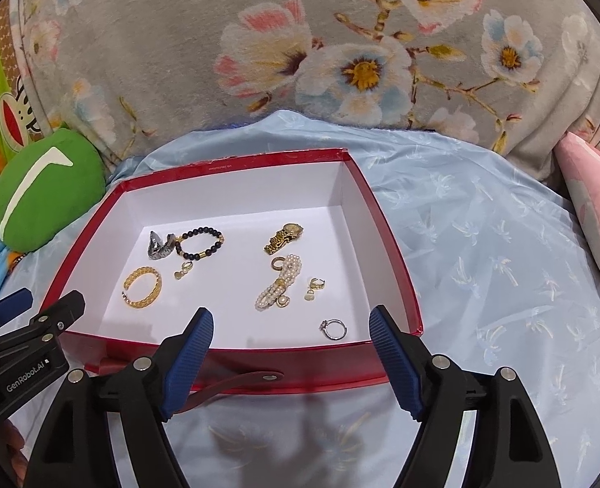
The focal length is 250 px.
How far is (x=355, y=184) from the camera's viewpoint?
274 millimetres

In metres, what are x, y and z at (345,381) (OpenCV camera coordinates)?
(0.037, 0.109, 0.181)

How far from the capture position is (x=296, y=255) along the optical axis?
0.29m

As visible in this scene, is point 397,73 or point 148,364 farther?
point 397,73

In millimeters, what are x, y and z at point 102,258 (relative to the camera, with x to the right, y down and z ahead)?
(-252, 17, 255)

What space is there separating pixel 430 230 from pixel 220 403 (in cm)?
30.8

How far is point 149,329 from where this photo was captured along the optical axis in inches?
9.15

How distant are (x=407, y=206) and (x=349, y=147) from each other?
5.52 inches

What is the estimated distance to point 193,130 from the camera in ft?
1.53

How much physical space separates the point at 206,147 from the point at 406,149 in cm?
35.7

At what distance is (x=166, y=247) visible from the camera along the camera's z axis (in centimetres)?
31.0

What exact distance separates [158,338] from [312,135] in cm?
36.7

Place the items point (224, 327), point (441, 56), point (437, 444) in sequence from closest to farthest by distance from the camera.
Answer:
point (437, 444) < point (224, 327) < point (441, 56)

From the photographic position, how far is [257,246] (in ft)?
1.03

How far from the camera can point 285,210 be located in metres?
0.36

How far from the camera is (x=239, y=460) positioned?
0.463 feet

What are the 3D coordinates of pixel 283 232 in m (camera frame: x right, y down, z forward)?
(-0.020, -0.014, 0.308)

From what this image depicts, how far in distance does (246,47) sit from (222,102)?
4.87 inches

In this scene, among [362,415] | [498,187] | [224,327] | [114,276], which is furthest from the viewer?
[498,187]

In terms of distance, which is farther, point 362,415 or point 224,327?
point 224,327

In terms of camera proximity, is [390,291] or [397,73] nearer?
[390,291]

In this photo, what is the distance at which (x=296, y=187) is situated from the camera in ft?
1.09

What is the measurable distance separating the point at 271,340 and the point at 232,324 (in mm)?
44
